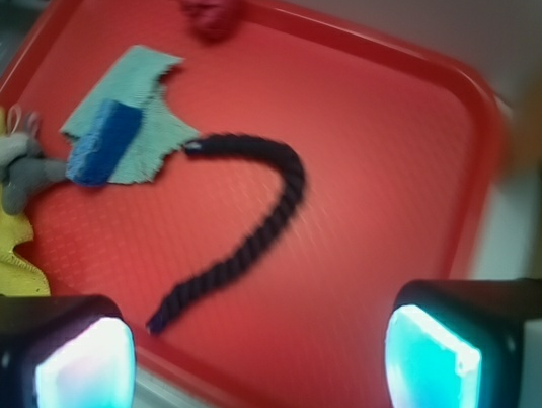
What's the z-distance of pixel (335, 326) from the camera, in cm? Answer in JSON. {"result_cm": 24.0}
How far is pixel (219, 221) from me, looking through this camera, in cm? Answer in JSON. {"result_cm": 25.2}
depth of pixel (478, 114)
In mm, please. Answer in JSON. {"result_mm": 270}
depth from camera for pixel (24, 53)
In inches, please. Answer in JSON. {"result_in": 10.8}
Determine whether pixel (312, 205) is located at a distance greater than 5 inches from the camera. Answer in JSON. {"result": true}
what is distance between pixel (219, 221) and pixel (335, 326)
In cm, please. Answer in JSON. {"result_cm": 11.3}
